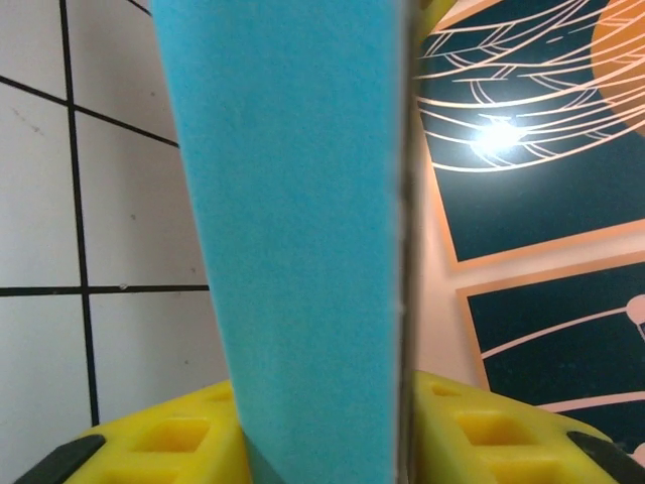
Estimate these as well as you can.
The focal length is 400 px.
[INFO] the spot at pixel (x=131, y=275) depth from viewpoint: 21.6 cm
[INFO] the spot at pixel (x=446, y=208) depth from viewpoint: 50.8 cm
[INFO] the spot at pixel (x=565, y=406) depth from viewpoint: 43.2 cm
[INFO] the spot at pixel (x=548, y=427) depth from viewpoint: 6.4 cm
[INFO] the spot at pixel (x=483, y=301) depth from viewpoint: 47.9 cm
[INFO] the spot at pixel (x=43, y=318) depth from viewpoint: 17.2 cm
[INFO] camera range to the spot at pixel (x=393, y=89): 4.7 cm
